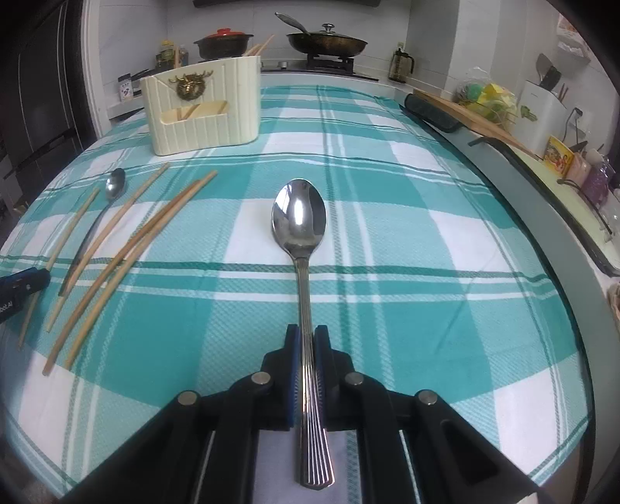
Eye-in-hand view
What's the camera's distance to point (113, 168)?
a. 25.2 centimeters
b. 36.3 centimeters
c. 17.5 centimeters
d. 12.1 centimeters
a. 25.2 centimeters
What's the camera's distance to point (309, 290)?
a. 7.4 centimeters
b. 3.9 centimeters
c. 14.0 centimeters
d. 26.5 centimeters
c. 14.0 centimeters
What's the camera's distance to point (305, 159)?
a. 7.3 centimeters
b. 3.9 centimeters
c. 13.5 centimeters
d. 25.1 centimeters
d. 25.1 centimeters
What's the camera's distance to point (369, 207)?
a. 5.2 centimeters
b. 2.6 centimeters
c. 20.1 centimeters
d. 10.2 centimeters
c. 20.1 centimeters
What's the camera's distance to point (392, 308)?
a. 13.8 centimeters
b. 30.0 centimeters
a. 13.8 centimeters
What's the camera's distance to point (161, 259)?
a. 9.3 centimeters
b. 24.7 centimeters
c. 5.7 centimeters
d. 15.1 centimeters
d. 15.1 centimeters
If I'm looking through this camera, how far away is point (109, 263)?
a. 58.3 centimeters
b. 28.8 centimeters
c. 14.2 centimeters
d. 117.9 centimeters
c. 14.2 centimeters
